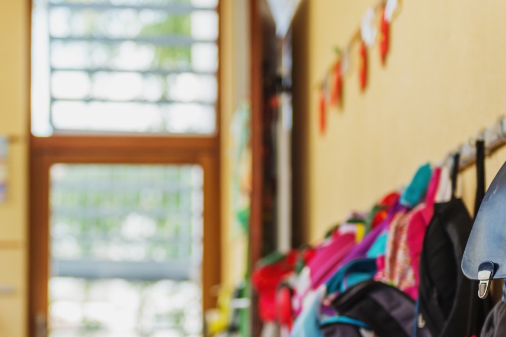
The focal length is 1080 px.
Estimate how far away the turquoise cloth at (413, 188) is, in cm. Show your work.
Endpoints: (431, 165), (403, 206)
True span ≈ 14.0 cm
Span in the image = √((431 − 403)² + (206 − 165)²) = 50 px
Depth = focal length × true span ÷ span in the image = 1080 × 14.0 ÷ 50 = 302.4 cm
